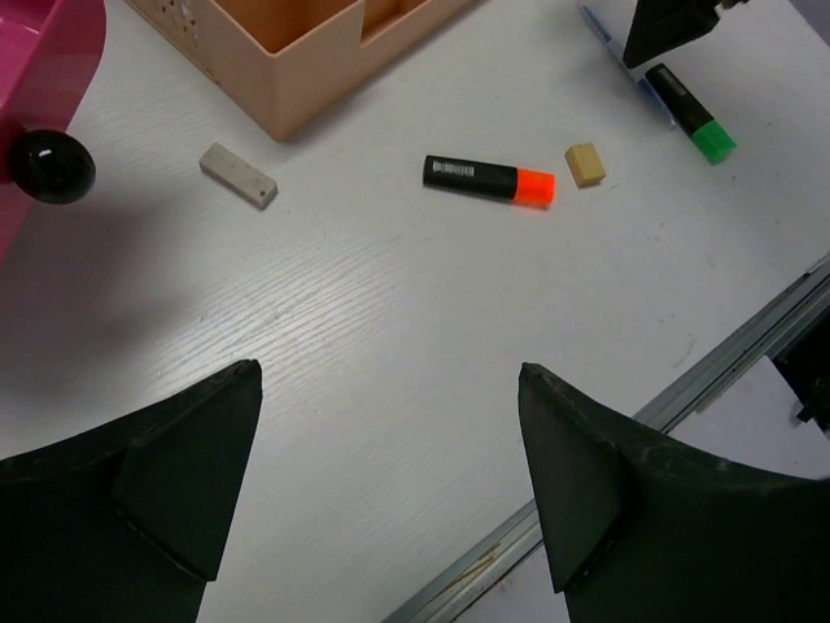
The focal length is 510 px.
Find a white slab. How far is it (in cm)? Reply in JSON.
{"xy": [391, 301], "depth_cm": 36.9}
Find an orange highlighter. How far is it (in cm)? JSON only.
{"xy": [523, 187], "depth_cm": 40.0}
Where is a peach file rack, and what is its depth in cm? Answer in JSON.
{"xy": [287, 57], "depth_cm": 31.3}
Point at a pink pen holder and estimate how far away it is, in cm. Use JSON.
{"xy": [49, 38], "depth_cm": 20.2}
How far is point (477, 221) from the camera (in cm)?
40.1
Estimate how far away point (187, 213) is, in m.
0.36
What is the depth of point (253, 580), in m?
0.30
